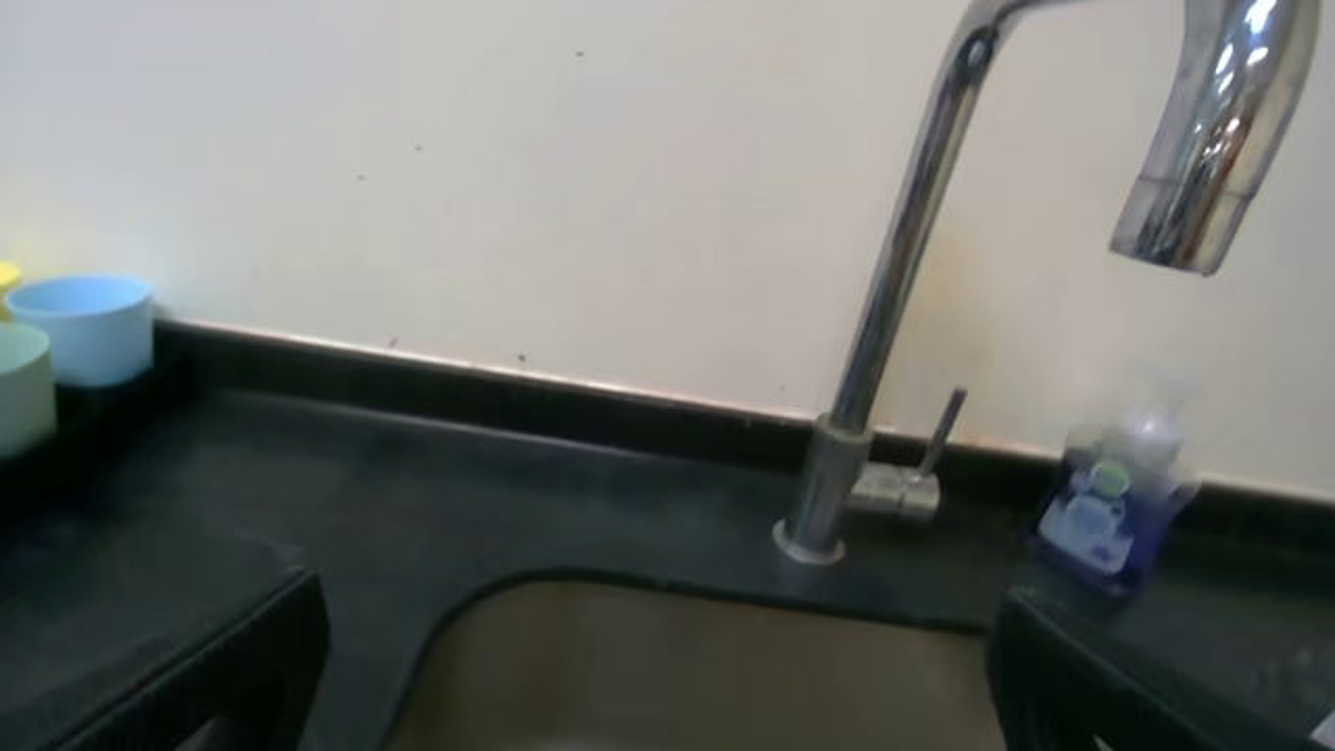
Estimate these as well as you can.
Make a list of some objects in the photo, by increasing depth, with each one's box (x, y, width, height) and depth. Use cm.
- metal sink: [388, 582, 615, 169], 36.9 cm
- black tray: [0, 336, 192, 194], 42.4 cm
- light blue cup: [4, 275, 148, 113], 43.7 cm
- soap bottle: [1035, 394, 164, 203], 46.9 cm

